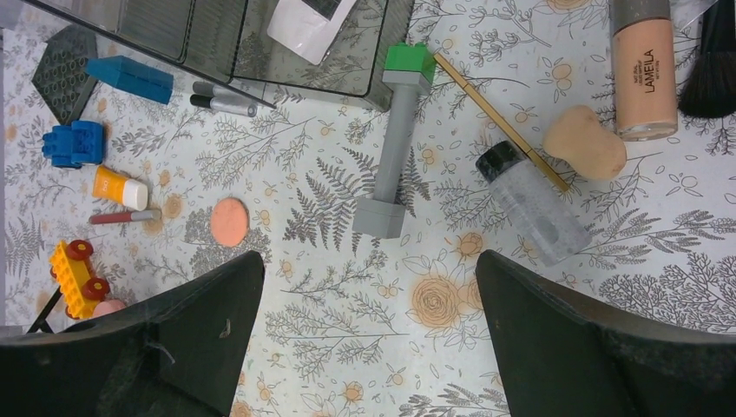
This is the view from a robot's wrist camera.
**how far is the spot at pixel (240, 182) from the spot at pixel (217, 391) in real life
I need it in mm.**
327mm

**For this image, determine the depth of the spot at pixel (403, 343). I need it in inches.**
12.7in

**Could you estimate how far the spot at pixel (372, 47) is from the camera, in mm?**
344mm

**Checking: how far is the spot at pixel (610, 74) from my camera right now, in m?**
0.264m

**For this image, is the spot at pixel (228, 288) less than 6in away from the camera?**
Yes

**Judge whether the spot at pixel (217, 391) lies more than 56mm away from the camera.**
Yes

